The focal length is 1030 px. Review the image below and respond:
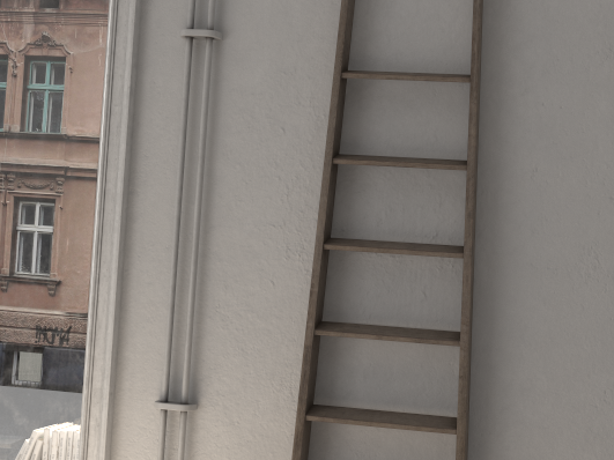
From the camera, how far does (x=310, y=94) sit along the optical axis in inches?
126

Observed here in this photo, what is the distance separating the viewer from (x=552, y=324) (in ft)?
9.75

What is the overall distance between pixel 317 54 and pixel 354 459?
125 centimetres

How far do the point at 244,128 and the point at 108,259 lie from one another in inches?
23.8

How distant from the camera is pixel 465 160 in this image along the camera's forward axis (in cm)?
306

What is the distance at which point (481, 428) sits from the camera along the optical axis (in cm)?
301

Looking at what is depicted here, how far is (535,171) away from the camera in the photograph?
301 cm

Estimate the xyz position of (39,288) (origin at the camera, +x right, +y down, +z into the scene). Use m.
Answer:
(-1.00, 0.22, 3.94)

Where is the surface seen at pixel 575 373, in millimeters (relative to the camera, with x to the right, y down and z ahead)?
(788, 423, 2949)

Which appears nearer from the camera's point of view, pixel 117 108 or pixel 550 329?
pixel 550 329

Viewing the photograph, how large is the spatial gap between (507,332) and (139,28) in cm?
150

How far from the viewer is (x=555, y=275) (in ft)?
9.78

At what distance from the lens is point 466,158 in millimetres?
3064

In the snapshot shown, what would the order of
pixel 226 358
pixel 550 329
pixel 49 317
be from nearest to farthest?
1. pixel 550 329
2. pixel 226 358
3. pixel 49 317

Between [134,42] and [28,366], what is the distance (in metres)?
1.37

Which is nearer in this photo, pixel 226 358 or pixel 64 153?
pixel 226 358

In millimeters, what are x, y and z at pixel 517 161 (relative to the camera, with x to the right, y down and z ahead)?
(626, -205, 3027)

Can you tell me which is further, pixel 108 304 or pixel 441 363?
pixel 108 304

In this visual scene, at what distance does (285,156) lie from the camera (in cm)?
320

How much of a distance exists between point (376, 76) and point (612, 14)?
715 mm

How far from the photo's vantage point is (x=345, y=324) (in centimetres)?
309

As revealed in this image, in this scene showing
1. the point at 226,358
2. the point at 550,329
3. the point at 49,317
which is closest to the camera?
the point at 550,329

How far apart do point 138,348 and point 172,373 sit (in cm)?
14
